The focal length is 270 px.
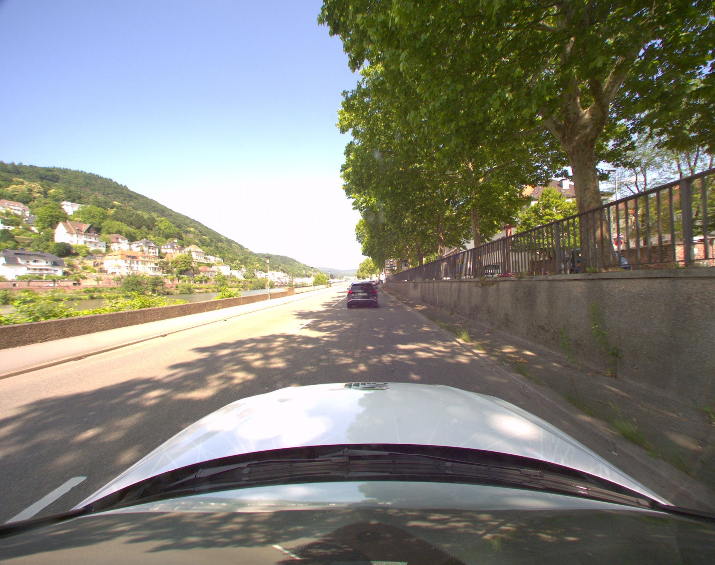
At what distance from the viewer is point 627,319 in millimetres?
3512

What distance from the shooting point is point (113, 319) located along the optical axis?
10.3 metres

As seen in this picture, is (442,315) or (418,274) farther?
(418,274)

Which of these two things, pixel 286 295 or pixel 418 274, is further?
pixel 286 295

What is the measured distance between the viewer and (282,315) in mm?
12949

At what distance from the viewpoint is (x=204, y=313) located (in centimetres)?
1520

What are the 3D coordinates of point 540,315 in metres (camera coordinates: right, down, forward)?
(3.51, 0.67, 5.28)

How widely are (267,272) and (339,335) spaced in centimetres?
2072

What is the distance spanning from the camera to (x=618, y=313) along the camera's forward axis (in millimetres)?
3635

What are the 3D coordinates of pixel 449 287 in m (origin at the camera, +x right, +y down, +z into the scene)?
(3.65, 0.27, 11.18)

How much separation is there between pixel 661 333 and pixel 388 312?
10.2 meters

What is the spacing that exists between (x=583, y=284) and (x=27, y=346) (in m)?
13.5

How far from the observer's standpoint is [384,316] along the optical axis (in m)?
11.4

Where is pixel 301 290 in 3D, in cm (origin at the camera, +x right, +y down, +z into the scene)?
(-920, 150, 4028)

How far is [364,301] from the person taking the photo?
587 inches

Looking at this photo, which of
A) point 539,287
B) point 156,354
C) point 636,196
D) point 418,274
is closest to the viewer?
point 636,196

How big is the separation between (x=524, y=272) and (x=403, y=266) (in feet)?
155

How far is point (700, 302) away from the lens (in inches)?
107

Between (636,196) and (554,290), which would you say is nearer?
(636,196)

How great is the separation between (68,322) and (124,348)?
3.42 m

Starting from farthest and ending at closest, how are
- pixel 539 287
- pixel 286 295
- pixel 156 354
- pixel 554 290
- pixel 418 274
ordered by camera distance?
1. pixel 286 295
2. pixel 418 274
3. pixel 156 354
4. pixel 539 287
5. pixel 554 290

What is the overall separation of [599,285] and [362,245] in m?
42.6

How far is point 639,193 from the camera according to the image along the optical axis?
341 cm
